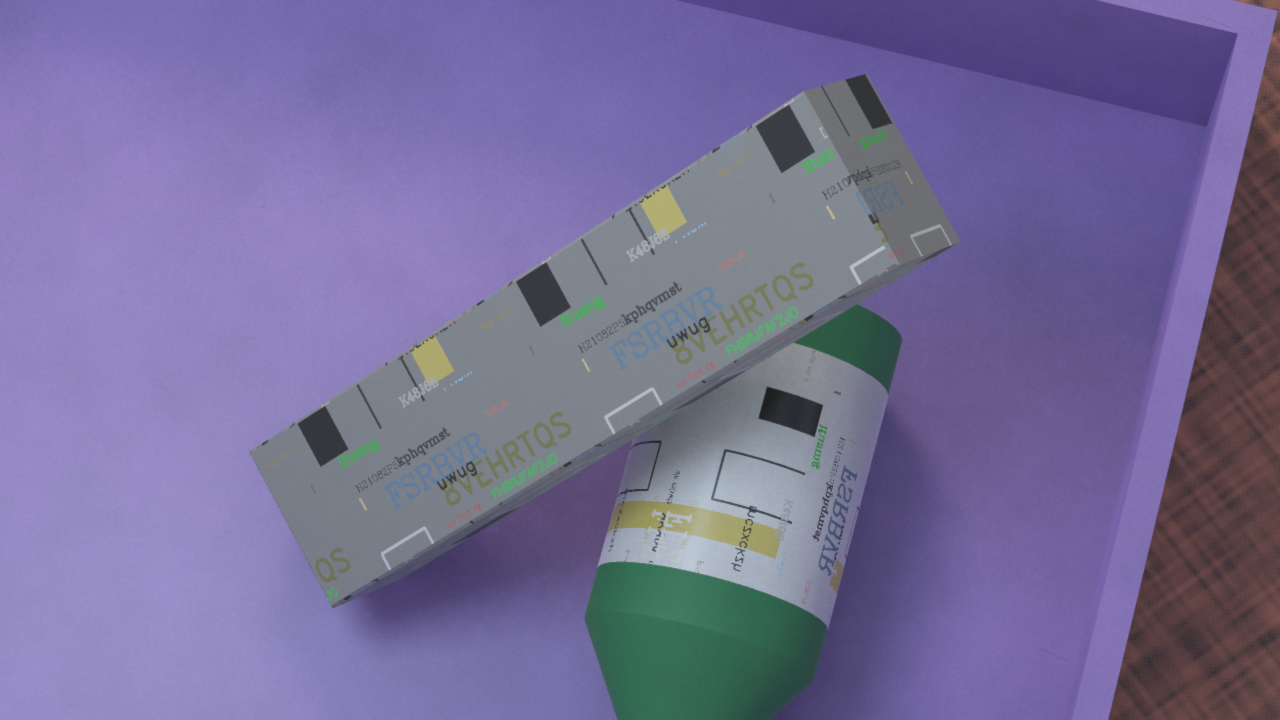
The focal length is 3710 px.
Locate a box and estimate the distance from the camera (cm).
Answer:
[607, 338], 87.8 cm

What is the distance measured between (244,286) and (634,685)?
0.163 meters

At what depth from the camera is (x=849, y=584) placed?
95.7cm

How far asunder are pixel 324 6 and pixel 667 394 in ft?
0.628

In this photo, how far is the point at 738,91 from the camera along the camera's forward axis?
0.993 m

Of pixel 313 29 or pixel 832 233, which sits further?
pixel 313 29

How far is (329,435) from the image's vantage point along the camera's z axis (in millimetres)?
925

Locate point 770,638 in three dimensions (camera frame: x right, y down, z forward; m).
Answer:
(0.032, 0.068, 0.900)

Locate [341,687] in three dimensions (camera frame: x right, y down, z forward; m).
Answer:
(-0.077, 0.084, 0.956)

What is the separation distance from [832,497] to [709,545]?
1.39 inches

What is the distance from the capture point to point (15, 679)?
96.0 centimetres

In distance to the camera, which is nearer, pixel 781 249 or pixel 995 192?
pixel 781 249

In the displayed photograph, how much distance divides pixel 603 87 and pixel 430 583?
0.467 ft

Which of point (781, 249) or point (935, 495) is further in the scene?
point (935, 495)

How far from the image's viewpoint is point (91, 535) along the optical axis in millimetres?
969

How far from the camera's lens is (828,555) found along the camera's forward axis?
0.914 m

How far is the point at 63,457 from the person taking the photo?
0.975 meters

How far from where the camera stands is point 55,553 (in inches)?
38.11
